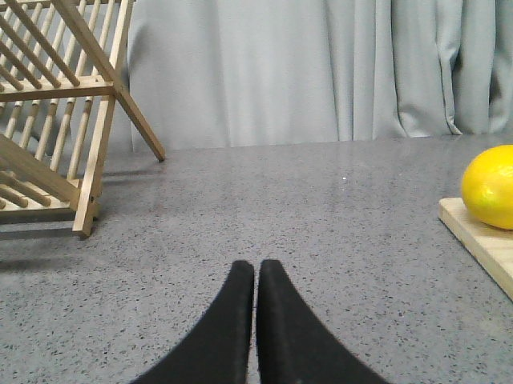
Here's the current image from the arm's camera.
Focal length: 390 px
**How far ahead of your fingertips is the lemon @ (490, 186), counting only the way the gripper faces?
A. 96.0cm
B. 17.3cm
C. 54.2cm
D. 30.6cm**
B. 17.3cm

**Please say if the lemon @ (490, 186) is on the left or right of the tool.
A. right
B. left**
A. right

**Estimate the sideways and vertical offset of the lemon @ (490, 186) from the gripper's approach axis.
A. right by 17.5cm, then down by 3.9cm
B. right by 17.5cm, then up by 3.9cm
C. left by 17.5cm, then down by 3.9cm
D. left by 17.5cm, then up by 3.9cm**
A. right by 17.5cm, then down by 3.9cm

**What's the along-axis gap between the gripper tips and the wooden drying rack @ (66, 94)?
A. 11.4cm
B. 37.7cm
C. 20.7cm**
B. 37.7cm

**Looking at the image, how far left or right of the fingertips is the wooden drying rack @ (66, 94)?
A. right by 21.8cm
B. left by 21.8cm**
B. left by 21.8cm

